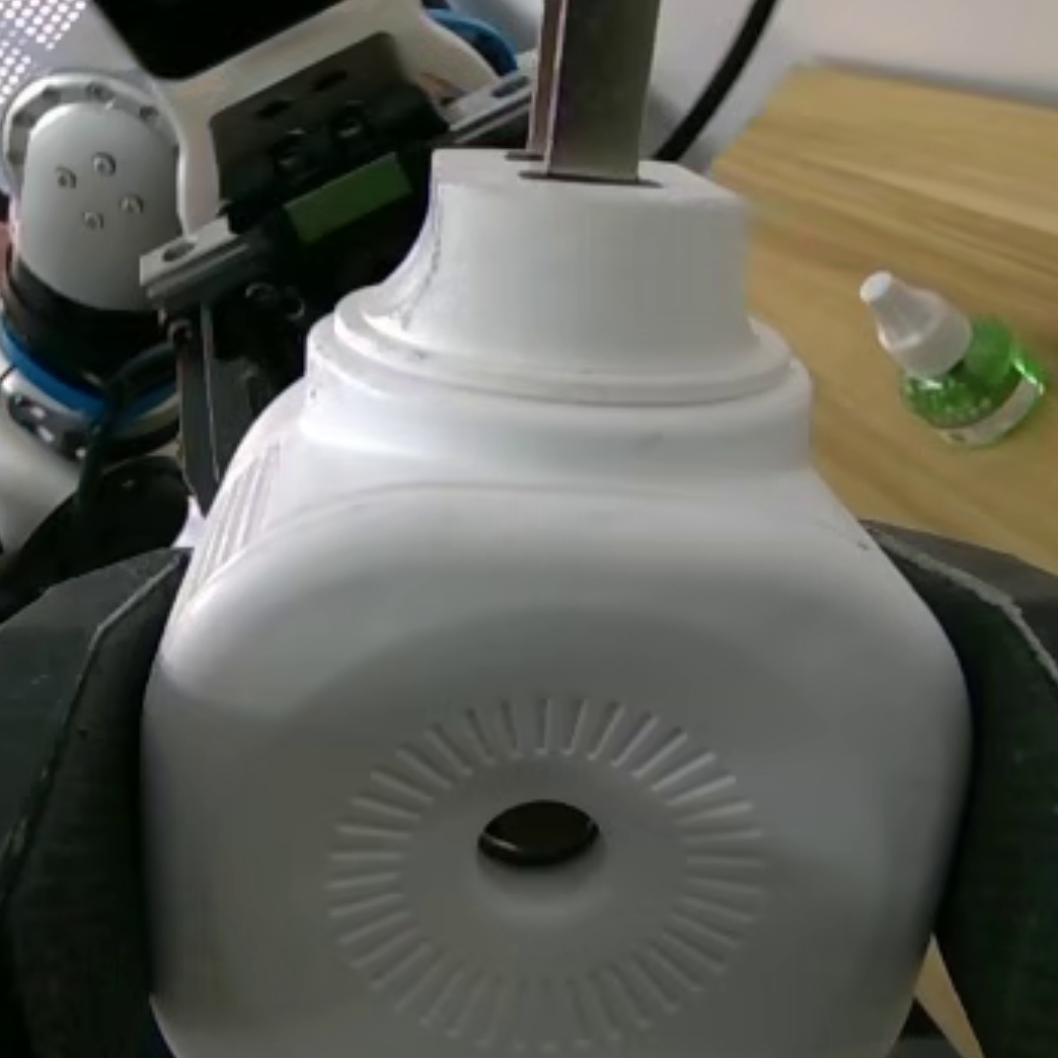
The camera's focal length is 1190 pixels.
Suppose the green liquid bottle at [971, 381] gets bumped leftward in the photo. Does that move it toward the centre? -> yes
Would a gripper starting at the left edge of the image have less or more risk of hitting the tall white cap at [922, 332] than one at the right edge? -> less
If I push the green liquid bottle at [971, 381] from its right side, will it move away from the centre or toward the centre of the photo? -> toward the centre
